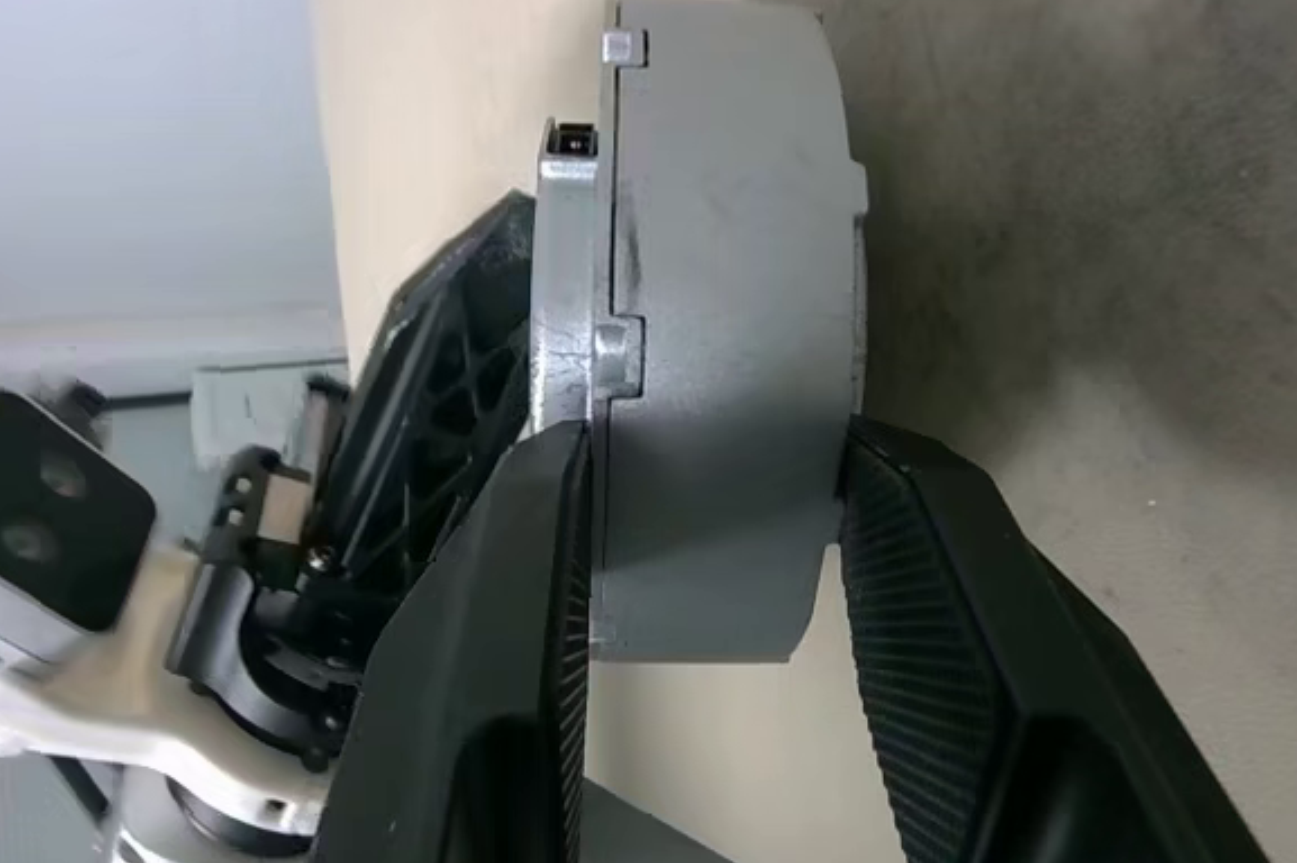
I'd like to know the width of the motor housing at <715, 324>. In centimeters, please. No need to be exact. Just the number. 3
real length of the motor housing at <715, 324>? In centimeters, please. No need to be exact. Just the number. 7
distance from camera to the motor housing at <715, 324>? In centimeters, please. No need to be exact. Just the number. 9
